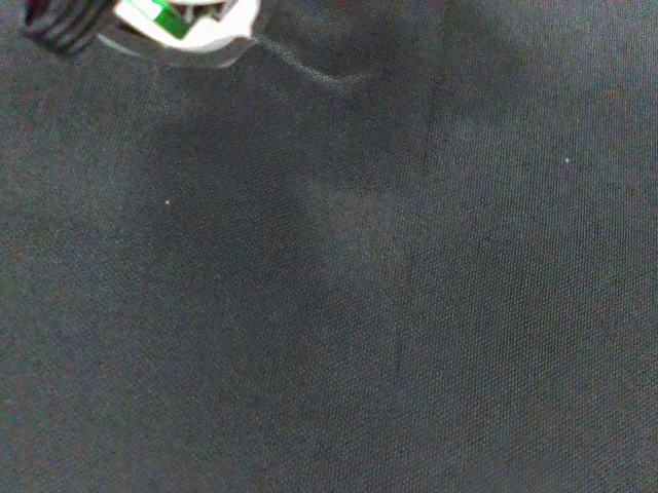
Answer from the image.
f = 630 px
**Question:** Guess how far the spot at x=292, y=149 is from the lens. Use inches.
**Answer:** That's 6 in.

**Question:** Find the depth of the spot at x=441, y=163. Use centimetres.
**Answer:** 15 cm from the camera.

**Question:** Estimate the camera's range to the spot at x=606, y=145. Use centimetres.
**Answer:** About 16 cm.

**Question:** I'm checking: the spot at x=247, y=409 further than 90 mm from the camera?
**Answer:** Yes

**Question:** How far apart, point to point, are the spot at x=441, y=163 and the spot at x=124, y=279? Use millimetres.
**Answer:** It's about 76 mm.

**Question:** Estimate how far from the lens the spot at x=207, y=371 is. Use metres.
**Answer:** Looks like 0.13 m.

